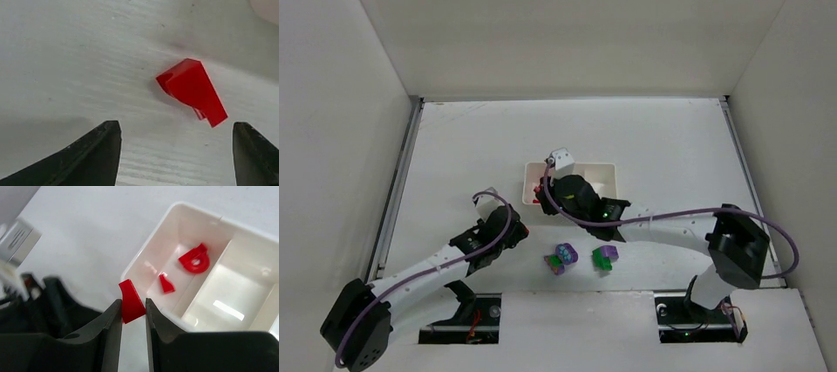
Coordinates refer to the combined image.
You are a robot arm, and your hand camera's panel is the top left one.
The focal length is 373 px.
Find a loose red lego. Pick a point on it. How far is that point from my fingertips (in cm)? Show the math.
Where the fingertips would meet: at (181, 128), depth ≈ 14.9 cm
Loose red lego: at (192, 92), depth ≈ 17.0 cm
Ahead = object depth - fingertip depth = 17.0 - 14.9 = 2.1 cm
Right of the fingertips ≈ 0.4 cm
Down from the fingertips ≈ -1.4 cm
Straight-line distance = √(ahead² + right² + down²) = √(2.1² + 0.4² + (-1.4)²) = 2.6 cm
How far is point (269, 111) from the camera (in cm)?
20.6
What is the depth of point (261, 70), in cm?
19.9
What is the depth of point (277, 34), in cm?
19.9
